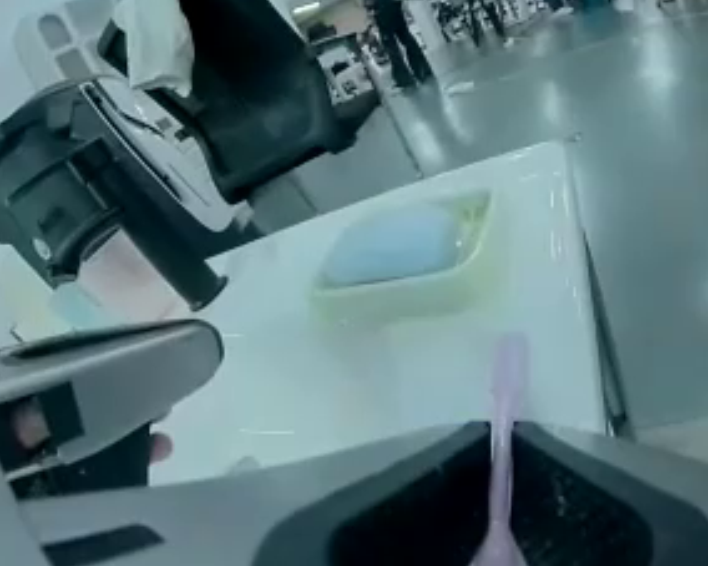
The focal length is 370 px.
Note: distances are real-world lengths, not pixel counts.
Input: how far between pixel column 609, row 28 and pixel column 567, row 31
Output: 53.1 cm.
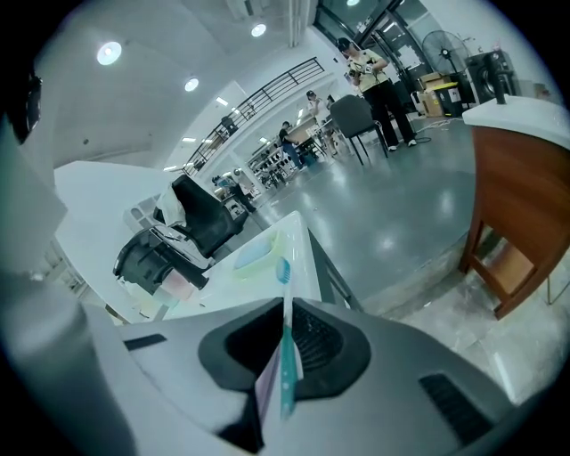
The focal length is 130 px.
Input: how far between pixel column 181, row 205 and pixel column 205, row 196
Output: 18.1 cm.
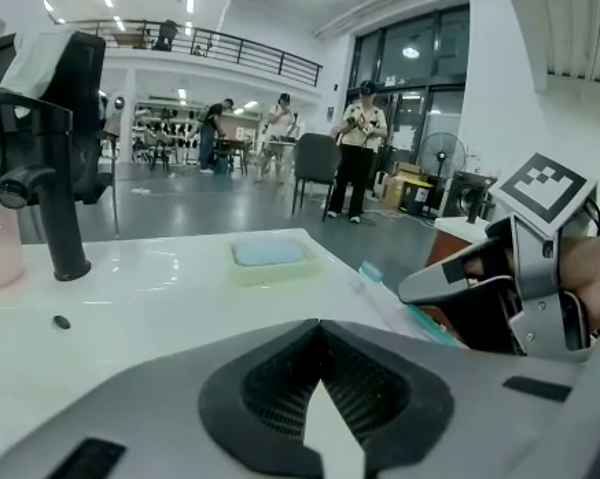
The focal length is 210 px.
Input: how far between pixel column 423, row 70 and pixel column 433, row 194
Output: 262.6 cm.
